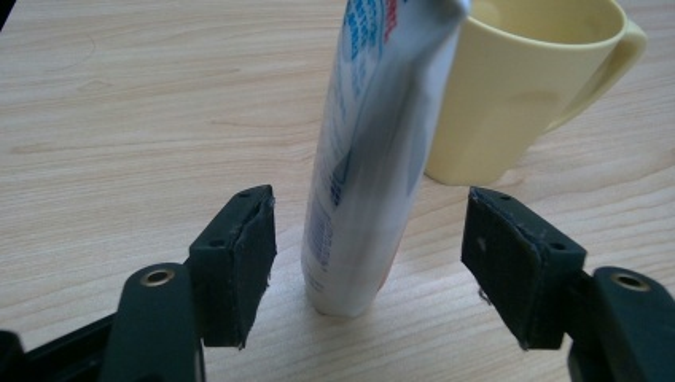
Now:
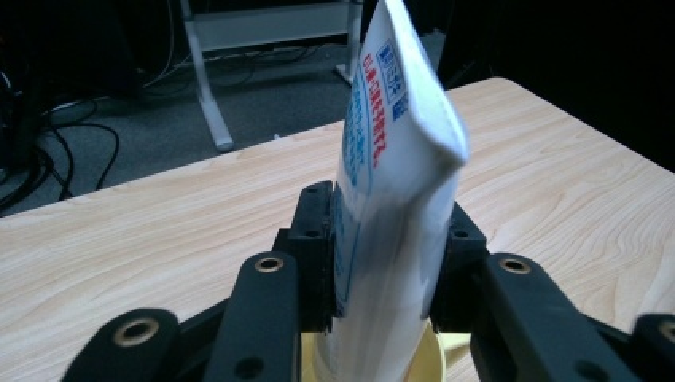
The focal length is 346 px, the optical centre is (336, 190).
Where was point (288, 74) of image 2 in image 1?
out of view
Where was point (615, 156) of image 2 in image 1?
out of view
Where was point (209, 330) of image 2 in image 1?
on the gripper
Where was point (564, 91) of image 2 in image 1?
out of view
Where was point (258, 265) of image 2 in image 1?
on the gripper
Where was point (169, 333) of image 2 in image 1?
on the gripper
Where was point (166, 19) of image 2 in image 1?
out of view
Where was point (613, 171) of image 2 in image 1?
out of view
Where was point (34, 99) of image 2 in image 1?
out of view
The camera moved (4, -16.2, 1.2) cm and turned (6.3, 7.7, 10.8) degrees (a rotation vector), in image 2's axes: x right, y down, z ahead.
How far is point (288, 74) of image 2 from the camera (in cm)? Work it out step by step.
Same point in image 1: out of view, so can't triangulate
Estimated depth ≈ 183.2 cm
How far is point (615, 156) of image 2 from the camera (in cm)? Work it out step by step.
Same point in image 1: out of view, so can't triangulate
Estimated depth ≈ 44.8 cm
